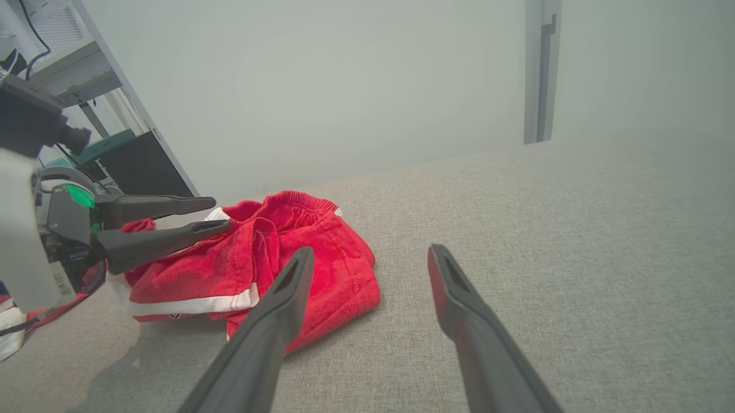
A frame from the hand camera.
<question>How far is the spot at pixel (657, 143) from me, looking through this camera (centimeters)? Number only.</question>
<answer>30.9</answer>
<question>What's the camera-distance offset of the spot at pixel (254, 265) beyond the spot at pixel (397, 335) (centimeters)? Number only.</question>
<answer>2.9</answer>
<question>Would you say the spot at pixel (416, 154) is behind the spot at pixel (611, 235), depth-wise, from the camera's view?</question>
<answer>Yep.</answer>
<question>As seen in the photo, which lies farther from the camera: the spot at pixel (665, 82) or the spot at pixel (582, 273)?</question>
<answer>spot at pixel (665, 82)</answer>
<question>Next, the distance between the spot at pixel (611, 235) and the spot at pixel (397, 335). Measure in centimeters. Number only.</question>
<answer>17.9</answer>
<question>Judging from the image, how far is the spot at pixel (582, 273) from the spot at pixel (657, 143) (centimeters)? Number only.</question>
<answer>25.7</answer>
